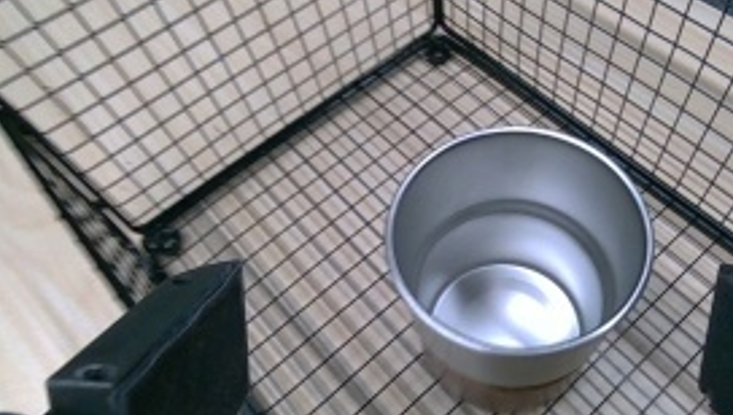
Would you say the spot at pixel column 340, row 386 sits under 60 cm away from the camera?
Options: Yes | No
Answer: Yes
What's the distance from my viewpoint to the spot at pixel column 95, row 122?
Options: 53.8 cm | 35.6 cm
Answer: 35.6 cm
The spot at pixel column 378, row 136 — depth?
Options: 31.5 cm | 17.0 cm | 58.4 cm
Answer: 31.5 cm
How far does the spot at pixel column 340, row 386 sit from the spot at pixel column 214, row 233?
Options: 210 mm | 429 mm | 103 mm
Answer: 103 mm
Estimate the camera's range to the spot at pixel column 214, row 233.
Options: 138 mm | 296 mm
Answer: 296 mm
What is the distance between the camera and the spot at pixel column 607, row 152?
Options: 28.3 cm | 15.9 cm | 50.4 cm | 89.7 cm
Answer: 28.3 cm
